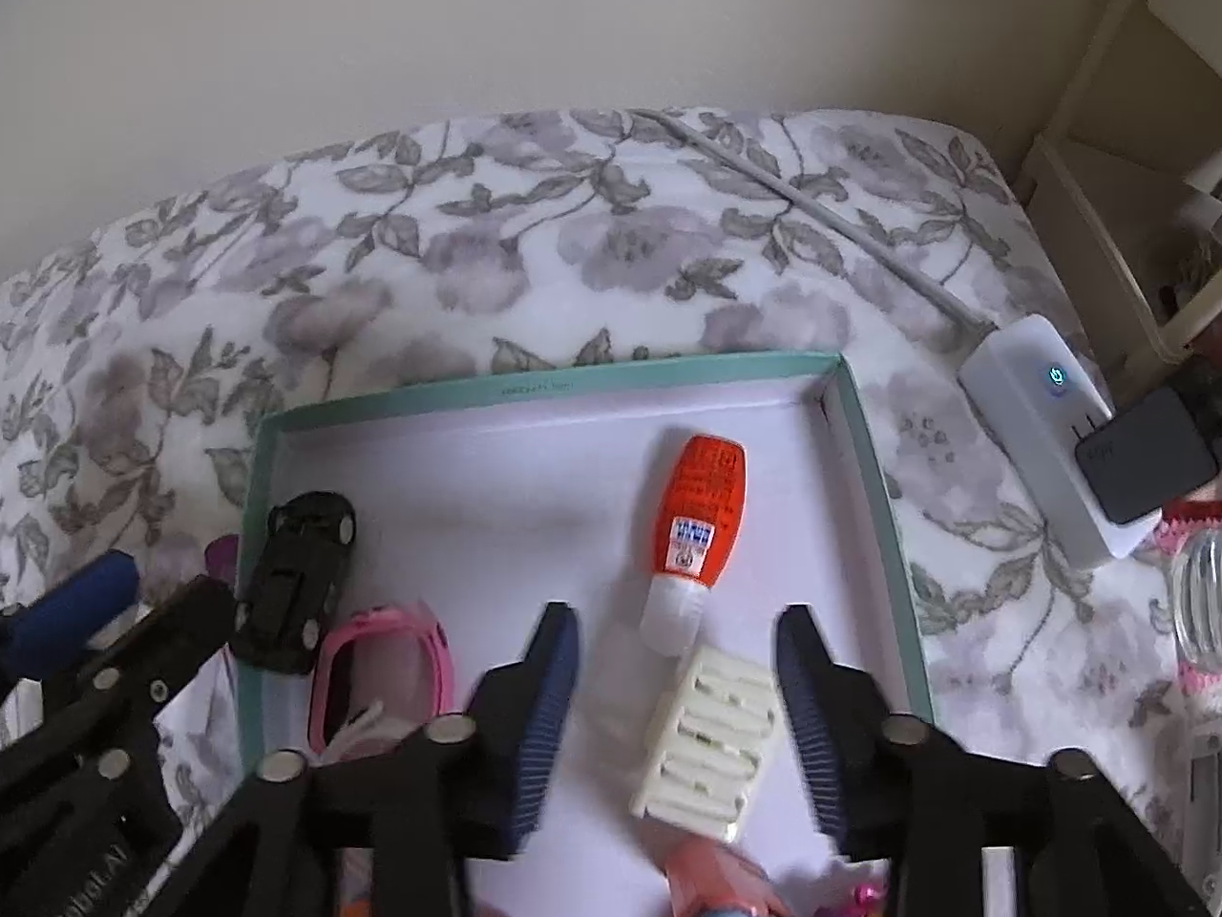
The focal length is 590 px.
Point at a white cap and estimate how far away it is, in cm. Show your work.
Location: (673, 607)
Edge pixels: (644, 608), (700, 623)
Apparent size = √((700 - 644)² + (623 - 608)²) = 58 px
Actual size ≈ 1.9 cm
Depth = focal length × actual size / apparent size = 590 × 1.9 / 58 = 19.3 cm
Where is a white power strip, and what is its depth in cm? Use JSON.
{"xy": [1023, 379], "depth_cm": 21.7}
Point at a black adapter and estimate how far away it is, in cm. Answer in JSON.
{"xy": [1167, 443], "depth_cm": 15.2}
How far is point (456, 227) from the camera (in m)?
0.27
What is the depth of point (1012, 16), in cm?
26.7
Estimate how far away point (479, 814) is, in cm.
6.1
